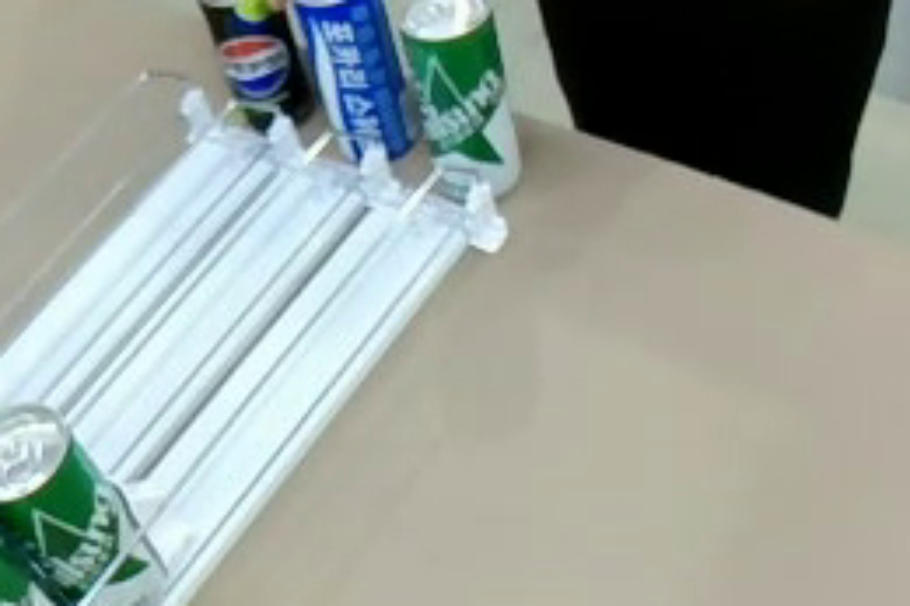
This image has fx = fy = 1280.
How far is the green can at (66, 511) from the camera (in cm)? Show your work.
Real span ≈ 5.1 cm
Edges: (19, 549), (107, 480)
Span in pixels = √((107 - 19)² + (549 - 480)²) = 112 px
Distance from the camera = focal length · real span / span in pixels = 1280 · 5.1 / 112 = 58.3 cm
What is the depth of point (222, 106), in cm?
86.3
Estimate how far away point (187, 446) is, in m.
0.697
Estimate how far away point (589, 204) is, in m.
0.730
